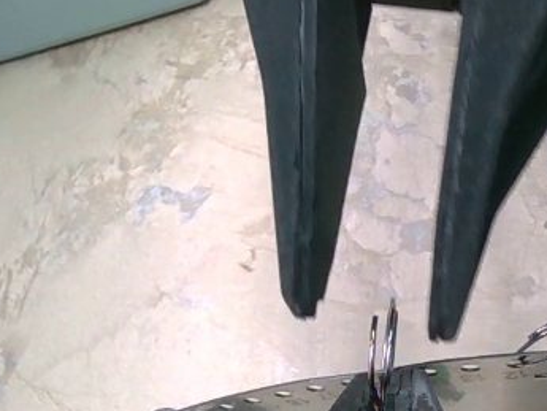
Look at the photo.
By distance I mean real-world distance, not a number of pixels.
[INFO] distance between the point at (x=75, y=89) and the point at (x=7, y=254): 165 millimetres.
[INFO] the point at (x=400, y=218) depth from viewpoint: 421 millimetres.
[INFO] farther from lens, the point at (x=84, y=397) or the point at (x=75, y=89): The point at (x=75, y=89).
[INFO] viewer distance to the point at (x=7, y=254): 534 millimetres.
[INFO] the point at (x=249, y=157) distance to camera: 504 millimetres.
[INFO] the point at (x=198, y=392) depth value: 400 millimetres.
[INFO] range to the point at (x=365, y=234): 424 millimetres.
